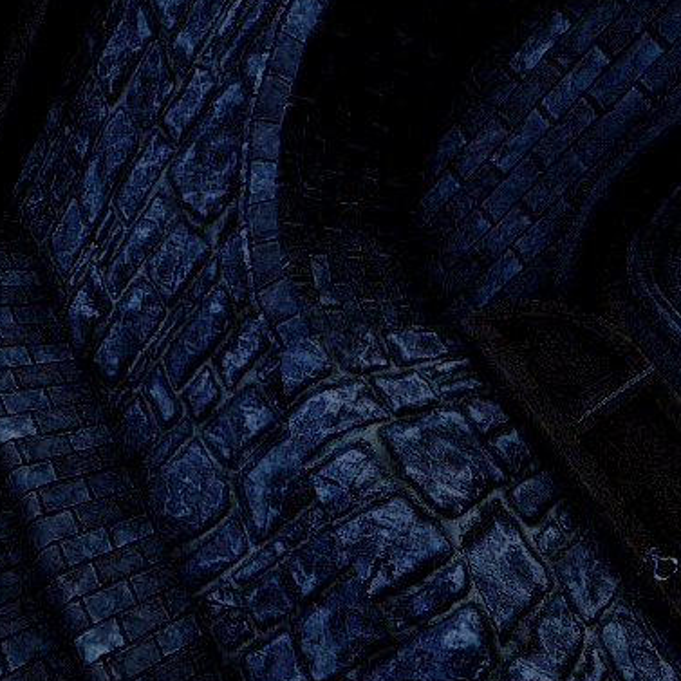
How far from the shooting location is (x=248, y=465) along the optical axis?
363 cm

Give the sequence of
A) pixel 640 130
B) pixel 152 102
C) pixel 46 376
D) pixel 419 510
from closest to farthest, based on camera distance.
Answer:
pixel 419 510 → pixel 640 130 → pixel 152 102 → pixel 46 376

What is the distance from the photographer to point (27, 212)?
17.0 feet

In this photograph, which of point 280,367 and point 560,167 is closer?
point 280,367

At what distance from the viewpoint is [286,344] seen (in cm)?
328

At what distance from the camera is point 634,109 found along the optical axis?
3151 mm

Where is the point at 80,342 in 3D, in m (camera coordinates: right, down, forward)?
(-1.96, 0.01, 4.80)

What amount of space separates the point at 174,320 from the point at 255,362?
80cm

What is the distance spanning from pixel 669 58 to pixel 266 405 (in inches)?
120

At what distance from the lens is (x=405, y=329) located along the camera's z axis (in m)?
3.77

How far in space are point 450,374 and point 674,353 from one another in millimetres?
2583

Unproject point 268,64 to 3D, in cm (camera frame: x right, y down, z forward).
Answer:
(-37, -148, 315)

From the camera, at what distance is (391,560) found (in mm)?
2668

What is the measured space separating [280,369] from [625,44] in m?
2.75

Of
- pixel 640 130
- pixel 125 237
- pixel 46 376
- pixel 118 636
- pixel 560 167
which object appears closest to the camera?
pixel 640 130

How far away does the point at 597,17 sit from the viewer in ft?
10.7

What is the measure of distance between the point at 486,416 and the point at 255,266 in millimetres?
1725

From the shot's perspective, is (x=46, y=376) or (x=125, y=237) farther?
(x=46, y=376)

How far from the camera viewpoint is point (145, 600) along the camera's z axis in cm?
395

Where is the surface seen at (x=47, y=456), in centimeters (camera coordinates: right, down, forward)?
(-191, 77, 421)

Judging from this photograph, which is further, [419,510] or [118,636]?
[118,636]

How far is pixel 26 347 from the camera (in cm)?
463

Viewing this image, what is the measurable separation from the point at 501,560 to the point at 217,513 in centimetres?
186
